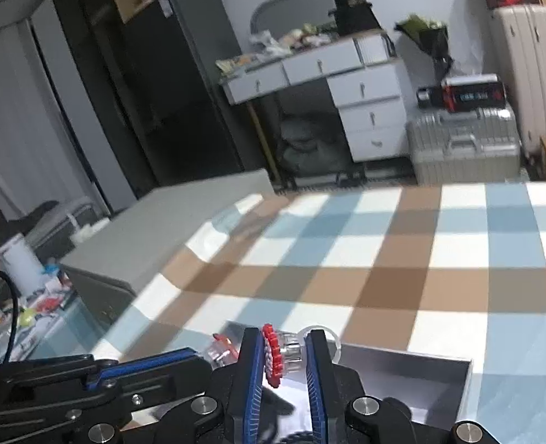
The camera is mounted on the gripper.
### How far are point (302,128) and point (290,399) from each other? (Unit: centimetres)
188.5 centimetres

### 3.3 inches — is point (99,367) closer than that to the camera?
no

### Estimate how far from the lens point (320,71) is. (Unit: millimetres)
1541 millimetres

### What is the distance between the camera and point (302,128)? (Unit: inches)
78.0 inches

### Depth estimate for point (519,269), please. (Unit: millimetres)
262 millimetres

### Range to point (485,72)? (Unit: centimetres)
150.5 centimetres

